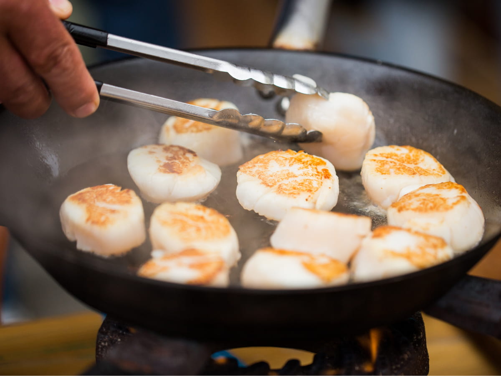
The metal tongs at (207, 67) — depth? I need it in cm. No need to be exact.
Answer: 36
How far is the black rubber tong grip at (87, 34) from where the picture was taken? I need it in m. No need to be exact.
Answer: 0.35
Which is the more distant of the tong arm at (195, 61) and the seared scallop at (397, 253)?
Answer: tong arm
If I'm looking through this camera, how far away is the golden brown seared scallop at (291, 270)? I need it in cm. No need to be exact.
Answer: 28
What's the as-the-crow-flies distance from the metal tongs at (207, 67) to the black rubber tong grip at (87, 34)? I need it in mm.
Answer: 59
